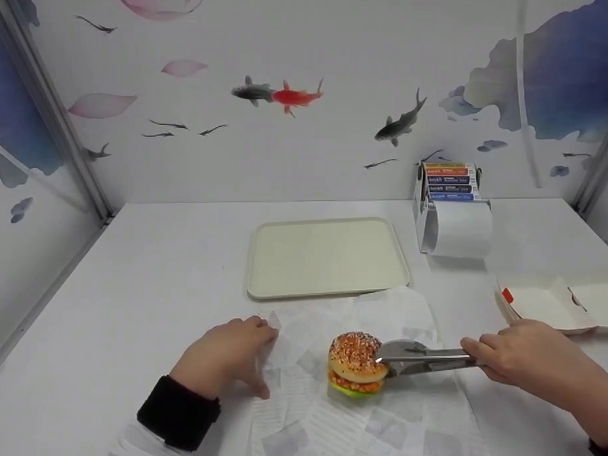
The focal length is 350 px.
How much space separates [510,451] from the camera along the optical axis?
1.384 feet

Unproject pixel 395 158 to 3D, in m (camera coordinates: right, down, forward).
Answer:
(0.217, -0.164, 0.820)

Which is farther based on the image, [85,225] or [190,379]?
[85,225]

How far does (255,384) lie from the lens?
0.498m

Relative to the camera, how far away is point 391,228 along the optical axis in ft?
2.561

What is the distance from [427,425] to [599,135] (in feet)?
2.445

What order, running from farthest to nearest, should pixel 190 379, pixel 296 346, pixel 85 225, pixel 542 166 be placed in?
pixel 85 225 → pixel 542 166 → pixel 296 346 → pixel 190 379

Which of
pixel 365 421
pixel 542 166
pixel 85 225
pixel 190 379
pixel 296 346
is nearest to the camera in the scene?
pixel 190 379

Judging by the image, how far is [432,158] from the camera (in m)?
0.810

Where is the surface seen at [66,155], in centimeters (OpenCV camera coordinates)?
(-51.8, -15.9, 81.1)

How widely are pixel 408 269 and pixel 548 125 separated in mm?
462

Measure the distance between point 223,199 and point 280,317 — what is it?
39.1cm

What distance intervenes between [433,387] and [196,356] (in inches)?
12.90

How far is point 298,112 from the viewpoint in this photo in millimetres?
769

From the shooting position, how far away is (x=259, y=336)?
1.687ft

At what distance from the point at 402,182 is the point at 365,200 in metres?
0.100

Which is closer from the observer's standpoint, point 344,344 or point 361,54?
point 344,344

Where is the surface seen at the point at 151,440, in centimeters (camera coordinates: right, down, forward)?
(-15.6, 21.9, 37.5)

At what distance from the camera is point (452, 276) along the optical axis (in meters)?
0.668

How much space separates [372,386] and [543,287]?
1.274 feet

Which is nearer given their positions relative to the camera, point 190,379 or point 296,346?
point 190,379

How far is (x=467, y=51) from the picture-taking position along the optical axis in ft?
2.210

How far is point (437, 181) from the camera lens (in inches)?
28.19
